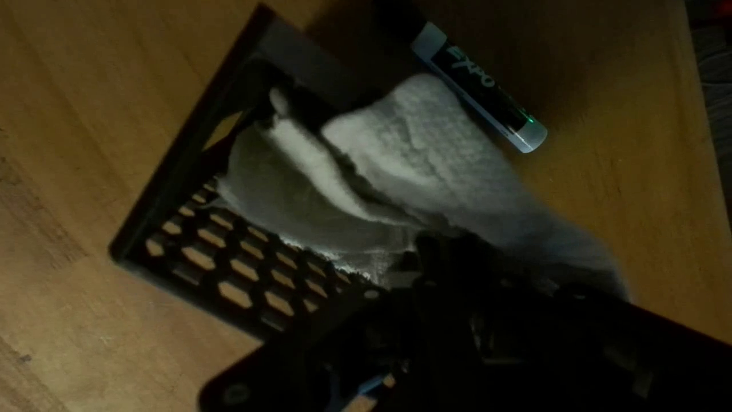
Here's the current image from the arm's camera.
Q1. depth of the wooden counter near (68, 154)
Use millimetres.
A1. 230 mm.

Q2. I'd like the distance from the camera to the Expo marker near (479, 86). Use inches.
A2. 8.9 in.

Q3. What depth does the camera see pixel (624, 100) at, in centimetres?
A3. 25.5 cm.

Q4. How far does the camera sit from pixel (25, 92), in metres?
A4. 0.219 m.

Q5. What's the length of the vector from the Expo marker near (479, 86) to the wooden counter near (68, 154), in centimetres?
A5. 22.7 cm.

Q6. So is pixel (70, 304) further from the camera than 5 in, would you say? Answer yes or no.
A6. Yes.

